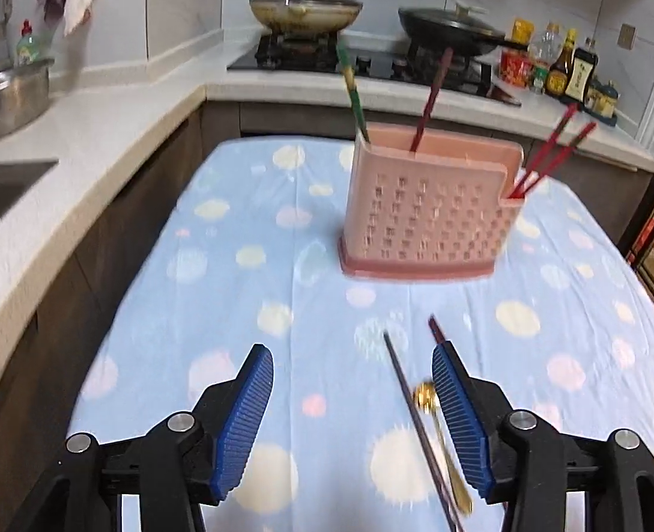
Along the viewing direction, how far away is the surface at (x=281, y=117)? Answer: around 77.0 centimetres
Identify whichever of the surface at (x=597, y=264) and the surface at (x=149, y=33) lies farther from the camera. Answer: the surface at (x=149, y=33)
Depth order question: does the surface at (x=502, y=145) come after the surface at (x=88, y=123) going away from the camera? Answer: nope
